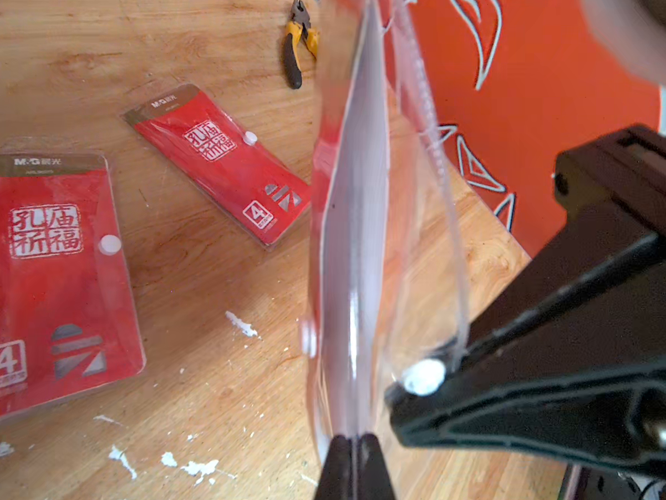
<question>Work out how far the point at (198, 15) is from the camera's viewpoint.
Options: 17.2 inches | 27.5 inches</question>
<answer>17.2 inches</answer>
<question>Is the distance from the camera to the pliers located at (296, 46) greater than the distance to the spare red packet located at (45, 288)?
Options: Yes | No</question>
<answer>Yes</answer>
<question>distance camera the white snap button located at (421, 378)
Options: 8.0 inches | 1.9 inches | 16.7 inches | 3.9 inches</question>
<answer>3.9 inches</answer>
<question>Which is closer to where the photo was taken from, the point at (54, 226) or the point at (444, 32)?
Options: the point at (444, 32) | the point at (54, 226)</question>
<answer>the point at (54, 226)</answer>
